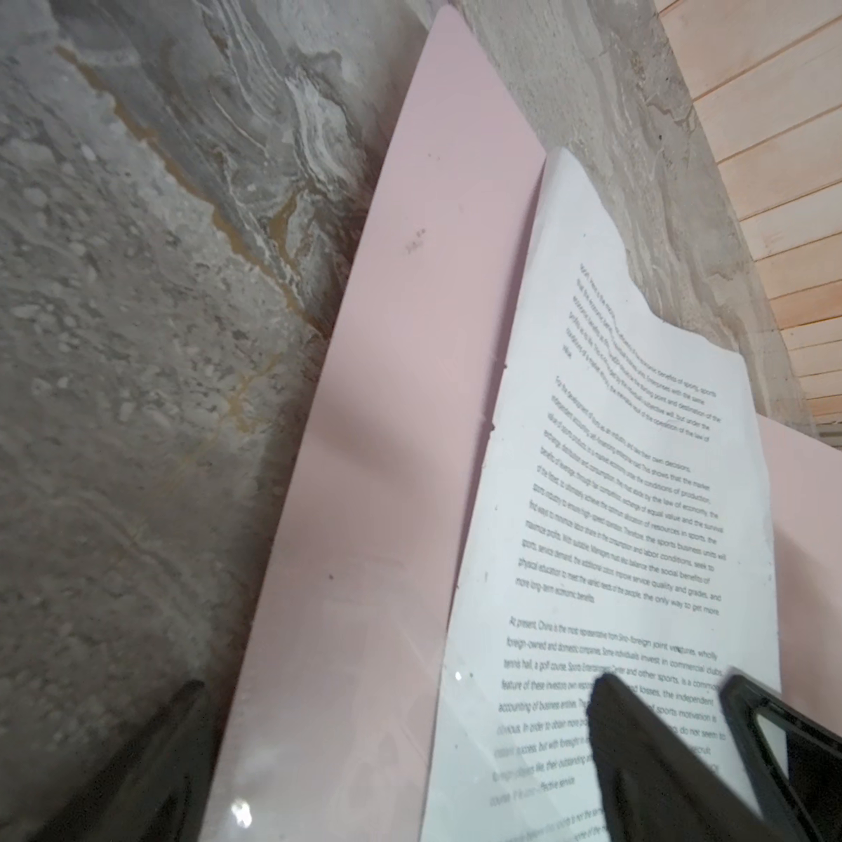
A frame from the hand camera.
In the image from the wrist camera, what shift lines the gripper up on the pale pink folder at pixel (326,746)?
a. 1.7 cm left / 2.4 cm up b. 1.7 cm left / 2.4 cm down
Answer:
b. 1.7 cm left / 2.4 cm down
Forward gap along the approach axis between gripper tips and the pale pink folder at pixel (326,746) in cm?
Answer:
0.8 cm.
